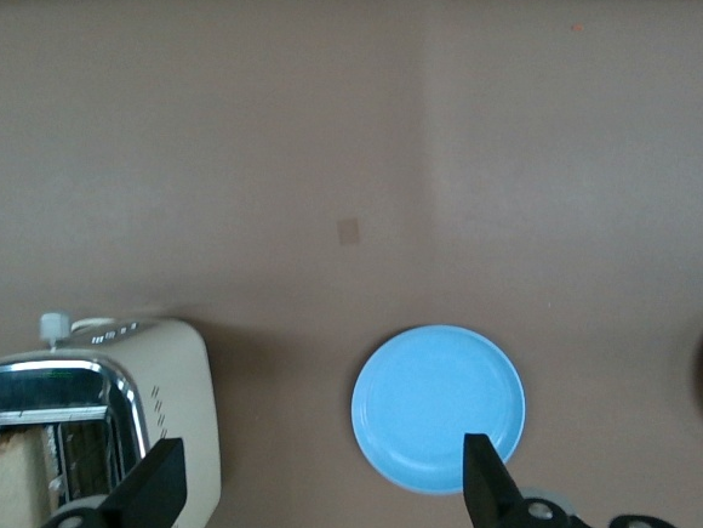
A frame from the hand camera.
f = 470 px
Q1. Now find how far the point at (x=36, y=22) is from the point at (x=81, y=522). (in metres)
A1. Roughly 0.623 m in a straight line.

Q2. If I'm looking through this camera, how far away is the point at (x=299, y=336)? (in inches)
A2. 21.8 in from the camera.

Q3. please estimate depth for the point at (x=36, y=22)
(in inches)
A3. I'd estimate 21.2 in.

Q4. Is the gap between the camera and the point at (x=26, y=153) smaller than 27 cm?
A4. No.

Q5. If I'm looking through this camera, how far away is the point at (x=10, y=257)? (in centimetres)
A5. The point at (x=10, y=257) sits about 56.0 cm away.

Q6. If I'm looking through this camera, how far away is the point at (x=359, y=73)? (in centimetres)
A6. Approximately 52.9 cm.

